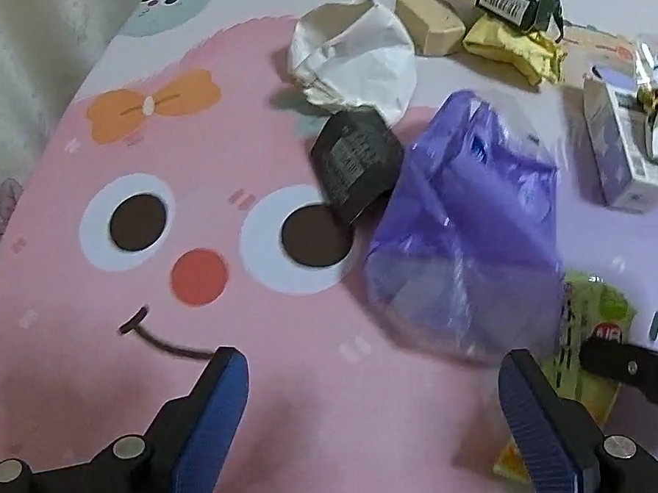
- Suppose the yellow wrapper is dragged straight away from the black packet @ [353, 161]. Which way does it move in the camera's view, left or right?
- Right.
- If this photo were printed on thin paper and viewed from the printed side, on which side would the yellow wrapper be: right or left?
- Right.
